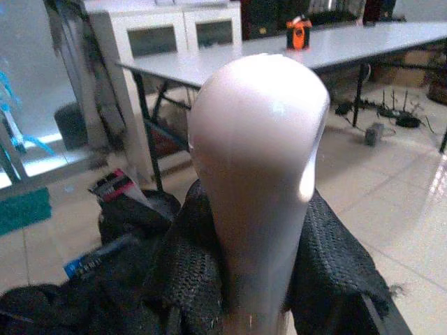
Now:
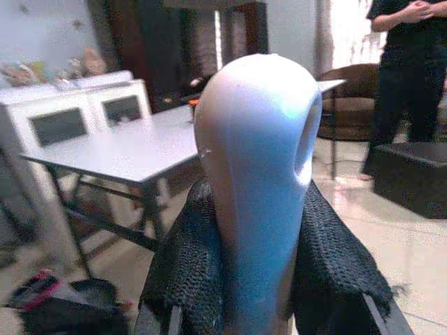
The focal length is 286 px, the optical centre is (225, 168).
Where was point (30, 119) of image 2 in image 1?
[128, 30]
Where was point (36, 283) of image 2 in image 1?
[114, 179]
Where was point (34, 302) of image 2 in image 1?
[112, 195]
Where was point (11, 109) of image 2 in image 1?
[113, 18]
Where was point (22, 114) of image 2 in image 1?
[121, 24]
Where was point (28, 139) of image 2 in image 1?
[124, 48]
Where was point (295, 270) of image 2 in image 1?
on the gripper
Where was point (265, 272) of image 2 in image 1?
moved
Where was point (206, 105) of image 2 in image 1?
moved
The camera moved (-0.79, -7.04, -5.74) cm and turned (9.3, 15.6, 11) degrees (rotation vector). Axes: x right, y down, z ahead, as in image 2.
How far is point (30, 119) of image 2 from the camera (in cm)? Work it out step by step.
Match in image 1: (128, 30)
Lens distortion: small
Without the rotation = (128, 30) rotated by (-9.3, -15.6, -11) degrees = (16, 97)
Parallax in y = 97 − 119 = -22 px
Pixels from centre = 97 − 168 = -71 px
Depth = (focal length × move down − pixels from centre × move ahead) ÷ parallax = (286 × (-7.04) − (-71) × (-5.74)) ÷ (-22) = (-2013.44 − 407.54) ÷ (-22) = -2420.98 ÷ (-22) = 110.0 cm
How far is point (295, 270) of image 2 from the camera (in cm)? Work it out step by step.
Match in image 1: it moves with the camera, so can't triangulate
Estimated depth ≈ 6.6 cm
